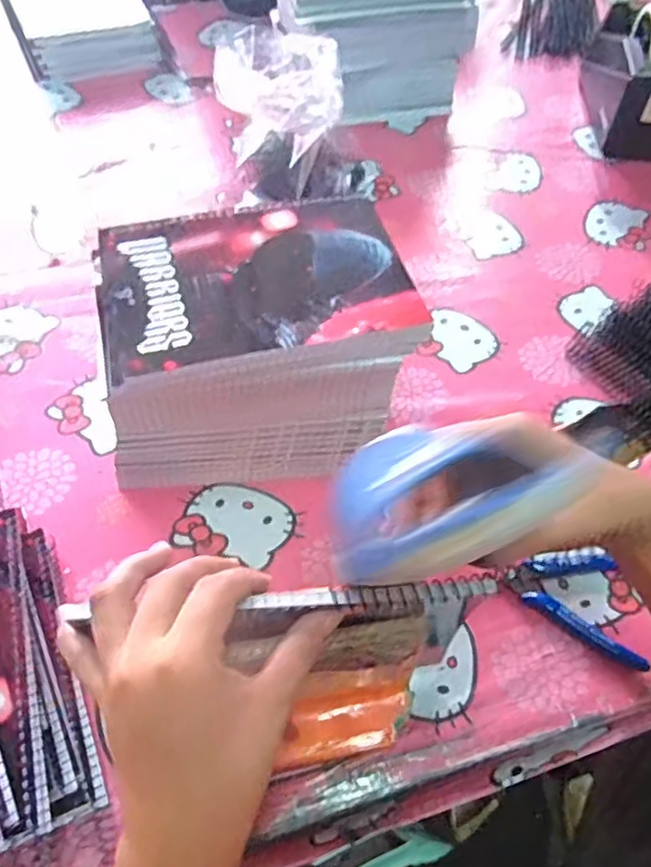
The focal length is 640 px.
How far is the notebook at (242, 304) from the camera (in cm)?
43.4
